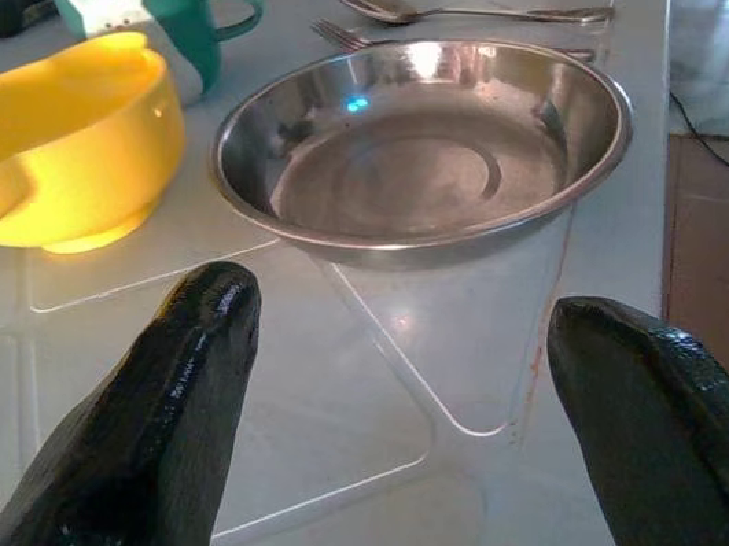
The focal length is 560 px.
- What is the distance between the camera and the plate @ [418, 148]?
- 27.0 cm
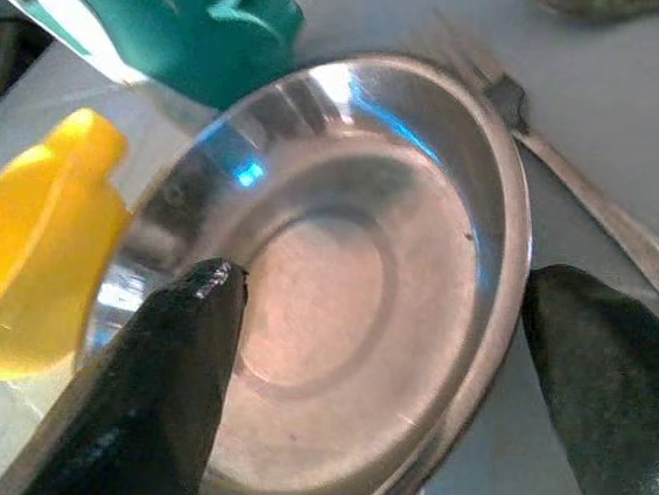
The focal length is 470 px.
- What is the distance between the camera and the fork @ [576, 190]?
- 12.9 cm
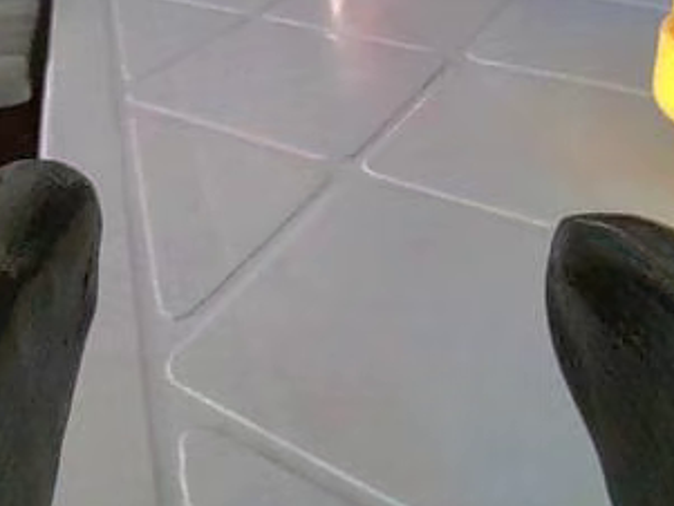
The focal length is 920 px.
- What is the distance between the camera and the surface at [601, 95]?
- 34.7 cm
